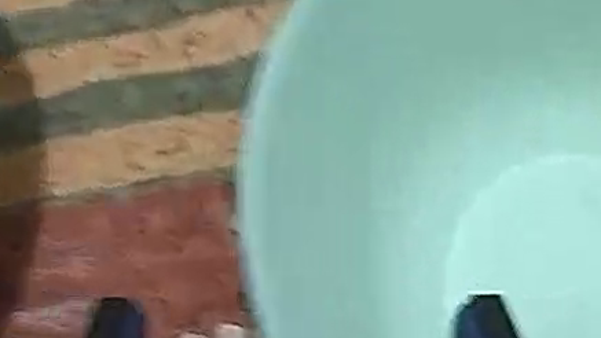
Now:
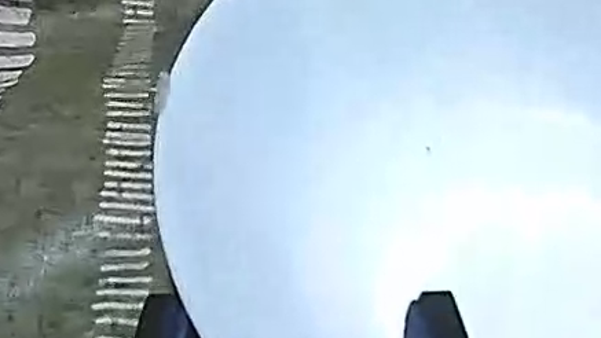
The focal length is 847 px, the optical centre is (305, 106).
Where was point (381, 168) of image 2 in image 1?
out of view
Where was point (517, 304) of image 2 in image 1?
out of view
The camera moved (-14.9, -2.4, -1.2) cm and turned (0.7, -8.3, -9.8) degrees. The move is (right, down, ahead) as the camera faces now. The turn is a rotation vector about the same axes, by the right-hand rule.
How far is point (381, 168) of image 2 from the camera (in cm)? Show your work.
In image 1: out of view, so can't triangulate
Estimated depth ≈ 17.4 cm
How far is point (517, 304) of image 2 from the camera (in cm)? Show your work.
In image 1: out of view, so can't triangulate
Estimated depth ≈ 16.7 cm
